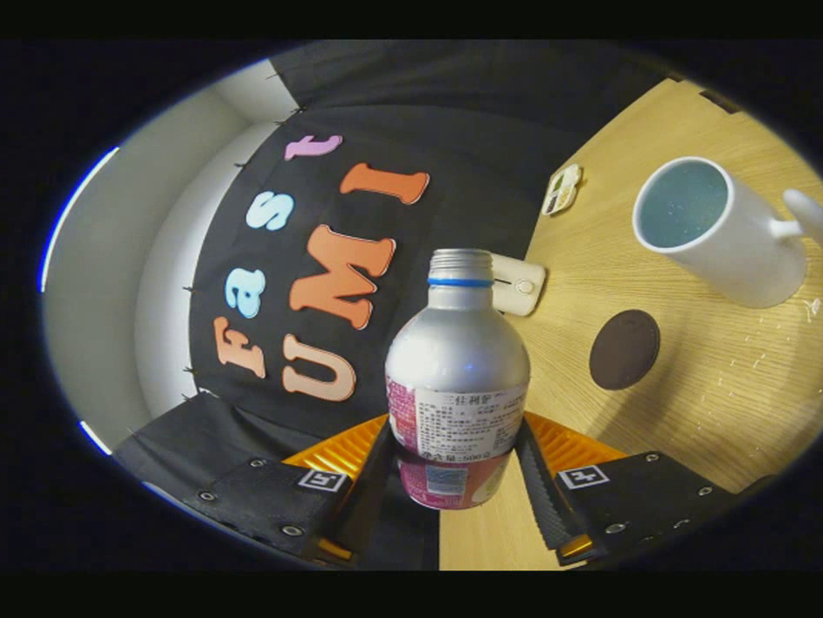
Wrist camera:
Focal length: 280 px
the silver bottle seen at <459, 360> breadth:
5.8 cm
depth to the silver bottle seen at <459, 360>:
10.2 cm
